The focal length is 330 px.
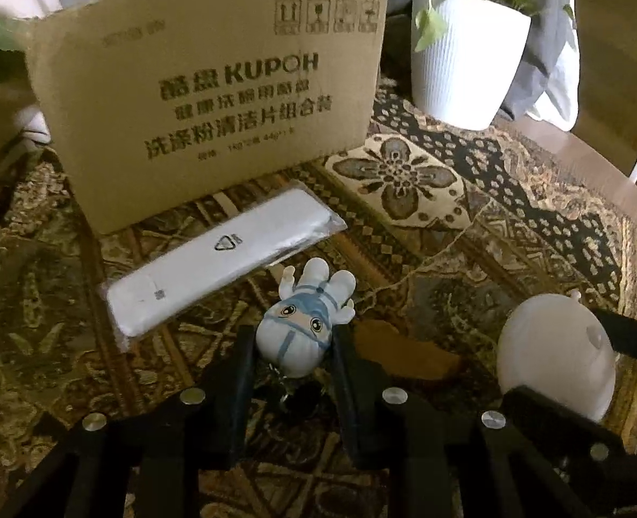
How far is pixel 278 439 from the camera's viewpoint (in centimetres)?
12.4

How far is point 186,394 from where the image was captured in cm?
7.9

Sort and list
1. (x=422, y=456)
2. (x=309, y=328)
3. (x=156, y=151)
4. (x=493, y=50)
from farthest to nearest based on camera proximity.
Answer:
(x=493, y=50), (x=156, y=151), (x=309, y=328), (x=422, y=456)

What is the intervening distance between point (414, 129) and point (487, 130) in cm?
11.1

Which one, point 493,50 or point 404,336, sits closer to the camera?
point 404,336

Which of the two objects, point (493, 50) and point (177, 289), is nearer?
point (177, 289)

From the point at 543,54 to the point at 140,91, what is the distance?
1.586 feet

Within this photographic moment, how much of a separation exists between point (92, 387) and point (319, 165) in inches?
8.65

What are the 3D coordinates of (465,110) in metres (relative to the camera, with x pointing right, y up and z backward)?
(0.169, 0.164, -0.320)

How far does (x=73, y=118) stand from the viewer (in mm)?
125

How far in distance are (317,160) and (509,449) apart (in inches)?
9.51

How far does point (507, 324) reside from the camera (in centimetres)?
12.8

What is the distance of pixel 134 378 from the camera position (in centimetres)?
13.4

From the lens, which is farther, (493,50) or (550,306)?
(493,50)

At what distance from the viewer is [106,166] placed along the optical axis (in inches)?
6.19

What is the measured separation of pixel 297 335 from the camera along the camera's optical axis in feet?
0.354

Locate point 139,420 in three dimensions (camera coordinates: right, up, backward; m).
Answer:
(-0.046, -0.043, -0.071)

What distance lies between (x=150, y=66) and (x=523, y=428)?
0.759 ft

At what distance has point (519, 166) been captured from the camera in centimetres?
28.8

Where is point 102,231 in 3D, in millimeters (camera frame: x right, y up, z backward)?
(-142, 18, -185)

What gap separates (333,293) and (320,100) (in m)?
0.151

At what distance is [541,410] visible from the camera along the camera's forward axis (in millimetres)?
87

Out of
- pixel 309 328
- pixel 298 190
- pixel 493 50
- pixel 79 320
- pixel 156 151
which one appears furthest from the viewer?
pixel 493 50
